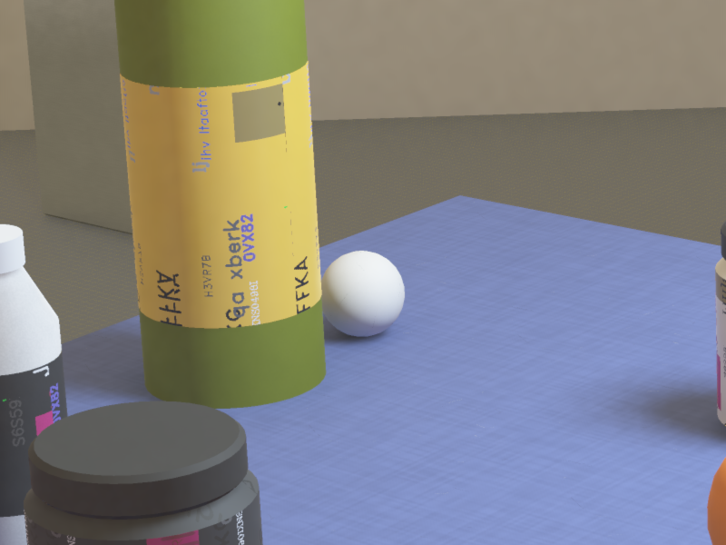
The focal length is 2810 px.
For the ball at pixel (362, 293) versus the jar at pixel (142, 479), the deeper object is the ball.
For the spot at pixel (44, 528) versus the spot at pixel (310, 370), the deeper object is the spot at pixel (310, 370).
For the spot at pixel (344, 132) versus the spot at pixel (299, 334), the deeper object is the spot at pixel (344, 132).
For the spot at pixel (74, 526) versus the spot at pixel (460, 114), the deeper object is the spot at pixel (460, 114).
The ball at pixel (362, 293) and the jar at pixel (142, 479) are 50 cm apart.
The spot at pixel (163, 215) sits 130 cm from the camera.
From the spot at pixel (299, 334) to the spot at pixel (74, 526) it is 44 cm.
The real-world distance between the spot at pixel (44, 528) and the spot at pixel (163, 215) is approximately 41 cm.
